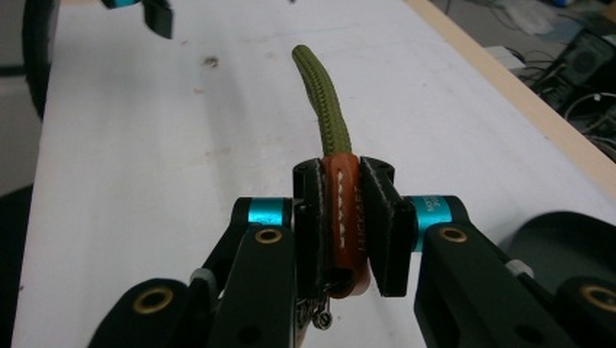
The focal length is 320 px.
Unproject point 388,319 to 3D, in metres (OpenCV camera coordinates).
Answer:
(0.057, 0.104, 0.224)

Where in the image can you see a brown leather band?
(342, 224)

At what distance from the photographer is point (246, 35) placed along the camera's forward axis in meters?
0.42

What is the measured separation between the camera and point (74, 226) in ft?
0.79

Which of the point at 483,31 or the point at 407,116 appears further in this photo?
the point at 483,31

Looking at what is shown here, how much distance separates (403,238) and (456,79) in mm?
402

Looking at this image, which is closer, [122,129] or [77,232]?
[77,232]

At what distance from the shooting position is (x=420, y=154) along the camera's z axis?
32.3 cm

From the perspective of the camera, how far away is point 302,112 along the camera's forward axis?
0.34 meters

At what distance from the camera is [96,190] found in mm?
262

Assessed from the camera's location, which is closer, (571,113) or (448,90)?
(448,90)

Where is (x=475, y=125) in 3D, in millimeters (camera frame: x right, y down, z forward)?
(191, -55, 358)

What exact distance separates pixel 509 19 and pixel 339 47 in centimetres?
223.9

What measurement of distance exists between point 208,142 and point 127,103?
103mm

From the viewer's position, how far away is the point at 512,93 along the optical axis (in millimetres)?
436

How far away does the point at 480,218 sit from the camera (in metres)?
0.28

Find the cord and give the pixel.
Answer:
(324, 102)

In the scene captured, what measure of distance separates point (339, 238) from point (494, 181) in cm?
28.9

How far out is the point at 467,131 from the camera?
35.1 centimetres
